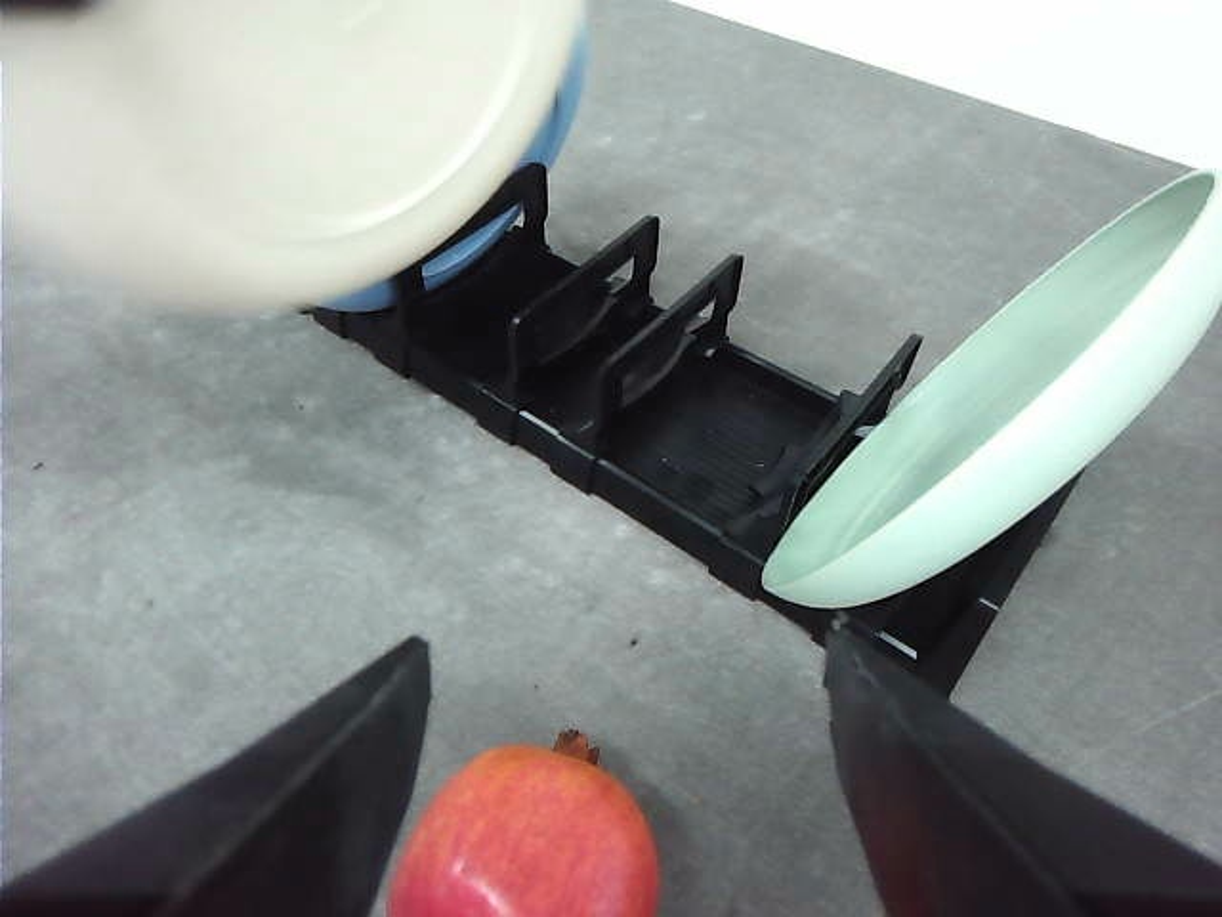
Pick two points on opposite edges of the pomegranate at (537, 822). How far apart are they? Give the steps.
True size ≈ 6.8 cm
Edges: (417, 822), (648, 822)
Apparent size = 648 - 417 = 231 px
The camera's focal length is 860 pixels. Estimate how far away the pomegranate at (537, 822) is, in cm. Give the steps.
Distance = focal length · true size / apparent size = 860 · 6.8 / 231 = 25.3 cm
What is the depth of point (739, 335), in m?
0.48
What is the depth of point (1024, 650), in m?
0.35
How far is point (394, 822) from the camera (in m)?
0.11
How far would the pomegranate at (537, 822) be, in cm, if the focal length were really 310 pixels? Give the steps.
Distance = focal length · true size / apparent size = 310 · 6.8 / 231 = 9.1 cm
